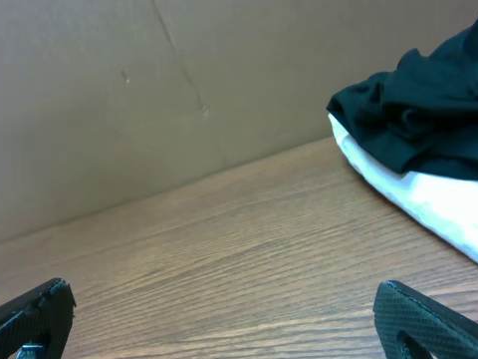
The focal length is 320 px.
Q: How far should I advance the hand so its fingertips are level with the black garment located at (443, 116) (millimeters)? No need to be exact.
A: 210
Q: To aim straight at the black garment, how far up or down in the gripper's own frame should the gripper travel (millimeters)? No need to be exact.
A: up 3
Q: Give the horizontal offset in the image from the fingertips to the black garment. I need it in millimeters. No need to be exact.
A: right 193
